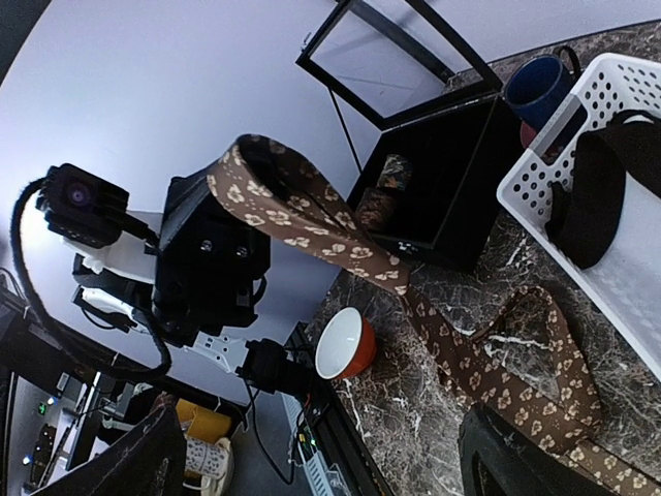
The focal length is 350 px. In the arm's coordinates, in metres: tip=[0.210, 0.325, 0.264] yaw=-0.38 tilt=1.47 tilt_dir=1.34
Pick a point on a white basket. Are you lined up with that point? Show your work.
White basket: at (627, 289)
Going straight down, the gripper lands at: (594, 471)
Gap right in the picture ≈ 0.099 m
Gap up in the picture ≈ 0.120 m
Picture right, in the arm's axes = (cos(yaw), sin(yaw)) = (cos(-0.38), sin(-0.38)) = (0.929, -0.371)
Picture up, in the arm's axes = (-sin(yaw), cos(yaw)) = (0.371, 0.929)
Move = gap right × picture right + gap up × picture up = 0.099 × (0.929, -0.371) + 0.120 × (0.371, 0.929) = (0.136, 0.075) m
Goal = tip + move = (0.210, 0.325) + (0.136, 0.075) = (0.346, 0.400) m
Length of the move = √(0.136² + 0.075²) = 0.155 m
Lined up (within 0.02 m)? 0.155 ≥ 0.02, so no
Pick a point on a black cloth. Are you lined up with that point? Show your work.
Black cloth: at (584, 222)
Going straight down, the gripper lands at: (594, 471)
Gap right in the picture ≈ 0.108 m (measured in the arm's xy plane; from this camera angle, the point appears left of the landing spot)
Gap up in the picture ≈ 0.193 m
Picture right, in the arm's axes = (cos(yaw), sin(yaw)) = (cos(-0.38), sin(-0.38)) = (0.929, -0.371)
Picture up, in the arm's axes = (-sin(yaw), cos(yaw)) = (0.371, 0.929)
Move = gap right × picture right + gap up × picture up = 0.108 × (0.929, -0.371) + 0.193 × (0.371, 0.929) = (0.172, 0.139) m
Goal = tip + move = (0.210, 0.325) + (0.172, 0.139) = (0.382, 0.464) m
Length of the move = √(0.172² + 0.139²) = 0.221 m
Lined up (within 0.02 m)? 0.221 ≥ 0.02, so no
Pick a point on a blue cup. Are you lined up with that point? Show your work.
Blue cup: at (544, 97)
Going straight down, the gripper lands at: (594, 471)
Gap right in the picture ≈ 0.179 m (measured in the arm's xy plane; from this camera angle, the point appears left of the landing spot)
Gap up in the picture ≈ 0.300 m
Picture right, in the arm's axes = (cos(yaw), sin(yaw)) = (cos(-0.38), sin(-0.38)) = (0.929, -0.371)
Picture up, in the arm's axes = (-sin(yaw), cos(yaw)) = (0.371, 0.929)
Move = gap right × picture right + gap up × picture up = 0.179 × (0.929, -0.371) + 0.300 × (0.371, 0.929) = (0.278, 0.212) m
Goal = tip + move = (0.210, 0.325) + (0.278, 0.212) = (0.488, 0.537) m
Length of the move = √(0.278² + 0.212²) = 0.350 m
Lined up (within 0.02 m)? 0.350 ≥ 0.02, so no
